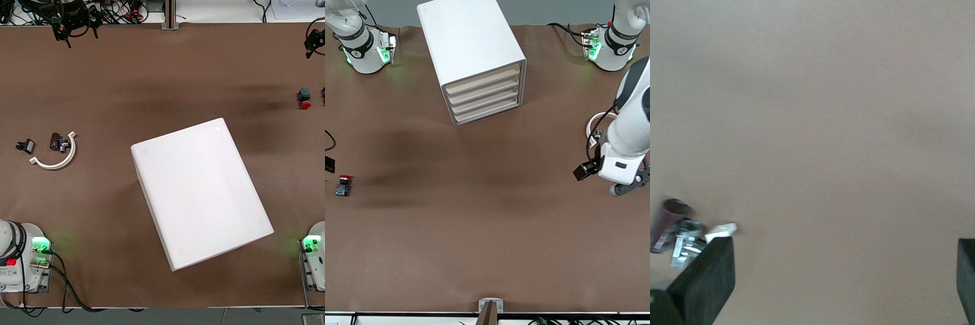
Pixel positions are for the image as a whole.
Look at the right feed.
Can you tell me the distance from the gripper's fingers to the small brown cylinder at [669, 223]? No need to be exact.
365 mm
